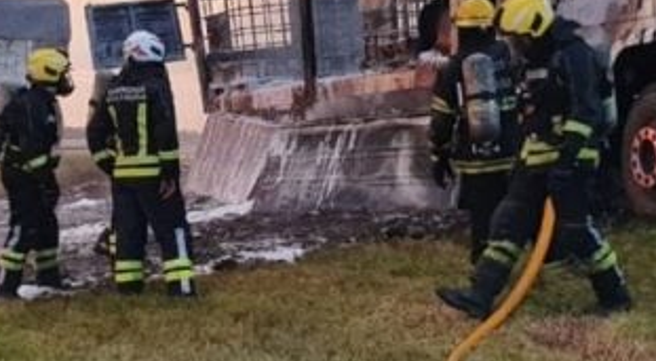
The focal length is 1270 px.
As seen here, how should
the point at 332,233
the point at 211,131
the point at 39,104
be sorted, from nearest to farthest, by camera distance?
the point at 39,104 < the point at 332,233 < the point at 211,131

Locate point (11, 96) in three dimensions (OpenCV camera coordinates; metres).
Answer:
(-2.33, -0.61, 9.21)

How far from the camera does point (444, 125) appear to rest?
8.33m

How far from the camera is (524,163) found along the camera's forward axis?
23.8ft

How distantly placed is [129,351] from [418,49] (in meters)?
5.59

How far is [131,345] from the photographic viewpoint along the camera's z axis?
7014mm

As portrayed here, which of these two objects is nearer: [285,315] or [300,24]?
[285,315]

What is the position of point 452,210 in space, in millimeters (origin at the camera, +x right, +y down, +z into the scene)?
(1080, 251, 11388)

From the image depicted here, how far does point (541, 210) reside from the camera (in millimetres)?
7353

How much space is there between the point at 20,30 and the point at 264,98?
1720cm

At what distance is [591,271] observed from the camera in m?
7.39

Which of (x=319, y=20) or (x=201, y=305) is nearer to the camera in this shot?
(x=201, y=305)

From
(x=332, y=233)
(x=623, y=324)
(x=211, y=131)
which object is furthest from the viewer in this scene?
(x=211, y=131)

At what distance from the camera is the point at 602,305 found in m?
7.46

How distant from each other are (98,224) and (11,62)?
16332mm

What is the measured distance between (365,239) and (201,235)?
1940 mm

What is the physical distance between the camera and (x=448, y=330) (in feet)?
23.6

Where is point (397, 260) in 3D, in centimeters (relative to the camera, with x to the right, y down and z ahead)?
(50, 58, 950)

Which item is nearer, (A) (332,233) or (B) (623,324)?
(B) (623,324)

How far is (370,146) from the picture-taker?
39.7 feet

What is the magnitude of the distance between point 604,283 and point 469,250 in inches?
87.5

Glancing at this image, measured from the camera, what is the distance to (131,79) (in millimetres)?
8727

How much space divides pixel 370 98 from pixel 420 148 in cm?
83
